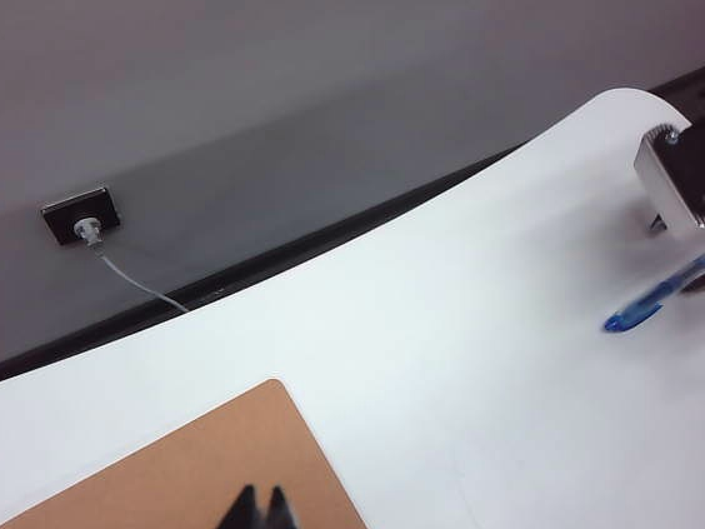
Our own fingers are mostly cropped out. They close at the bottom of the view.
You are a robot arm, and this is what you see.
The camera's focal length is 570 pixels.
Projected onto the approach axis, the distance from the fingertips to the notebook comes to 167 millimetres.
With the gripper as reference, the notebook sits to the left.
